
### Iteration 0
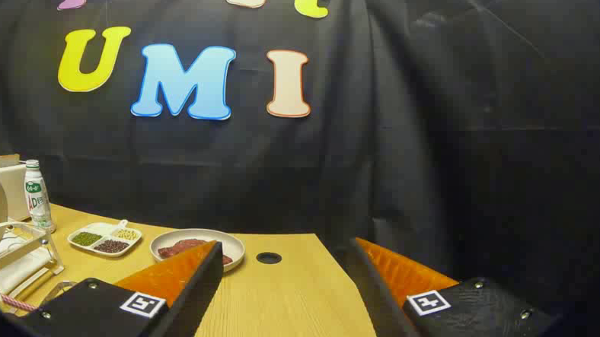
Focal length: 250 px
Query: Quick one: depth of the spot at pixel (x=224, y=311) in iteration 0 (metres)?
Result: 0.314 meters, roughly.

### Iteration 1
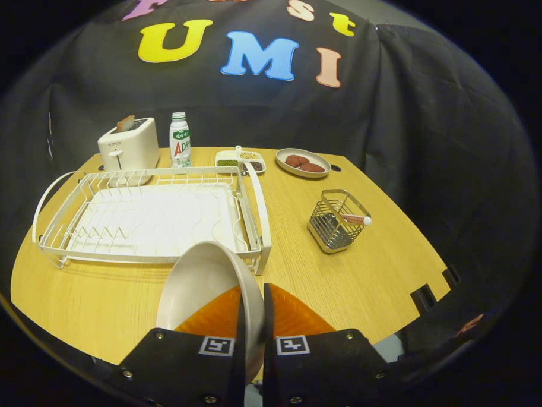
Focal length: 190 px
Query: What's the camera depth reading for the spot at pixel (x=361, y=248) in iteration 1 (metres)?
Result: It's about 0.400 meters away.
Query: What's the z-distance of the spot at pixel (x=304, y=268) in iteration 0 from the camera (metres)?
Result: 0.489 meters.
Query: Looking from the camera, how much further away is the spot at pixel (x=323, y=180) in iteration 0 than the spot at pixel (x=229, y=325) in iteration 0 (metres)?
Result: The spot at pixel (x=323, y=180) in iteration 0 is farther by 0.654 meters.
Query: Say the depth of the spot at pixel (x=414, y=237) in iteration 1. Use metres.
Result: Estimated at 0.453 meters.
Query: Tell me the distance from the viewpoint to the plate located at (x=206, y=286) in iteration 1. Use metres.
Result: It's 0.190 meters away.
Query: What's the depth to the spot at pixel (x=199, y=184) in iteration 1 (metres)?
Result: 0.464 meters from the camera.
